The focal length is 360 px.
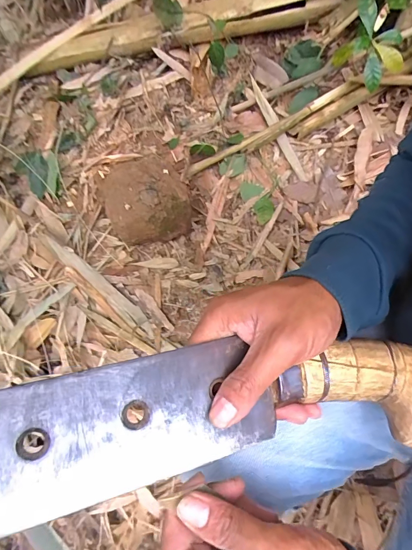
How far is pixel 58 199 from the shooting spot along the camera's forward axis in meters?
0.818

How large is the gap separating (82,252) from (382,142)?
63.1 cm

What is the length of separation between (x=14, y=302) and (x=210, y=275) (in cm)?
41.2

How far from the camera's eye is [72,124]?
0.870 m

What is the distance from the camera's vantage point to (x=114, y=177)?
2.215 feet

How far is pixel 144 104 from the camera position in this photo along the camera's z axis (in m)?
0.824

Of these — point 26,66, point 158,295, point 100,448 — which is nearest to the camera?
point 100,448

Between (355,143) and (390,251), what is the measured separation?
0.517 meters

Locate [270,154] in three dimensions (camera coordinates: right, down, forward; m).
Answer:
(0.129, -0.241, 0.721)

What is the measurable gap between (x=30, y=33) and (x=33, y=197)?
638 mm

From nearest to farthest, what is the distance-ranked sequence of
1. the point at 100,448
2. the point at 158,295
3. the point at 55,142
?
the point at 100,448 → the point at 158,295 → the point at 55,142

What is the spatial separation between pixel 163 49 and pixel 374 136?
518mm

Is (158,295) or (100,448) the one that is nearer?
(100,448)

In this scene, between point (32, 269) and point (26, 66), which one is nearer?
point (32, 269)

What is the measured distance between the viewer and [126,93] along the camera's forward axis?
0.849 meters

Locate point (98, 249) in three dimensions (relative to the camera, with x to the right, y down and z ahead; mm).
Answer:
(-220, -51, 737)

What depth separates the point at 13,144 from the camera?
90.9 centimetres

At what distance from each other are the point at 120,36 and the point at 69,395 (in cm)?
94.7

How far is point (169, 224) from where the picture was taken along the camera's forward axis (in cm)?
67.9

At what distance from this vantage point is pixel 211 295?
703mm

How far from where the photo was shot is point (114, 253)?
2.390ft

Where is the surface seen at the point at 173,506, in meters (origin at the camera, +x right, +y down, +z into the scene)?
(-0.018, 0.131, 0.203)

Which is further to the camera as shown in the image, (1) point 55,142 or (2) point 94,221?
(1) point 55,142
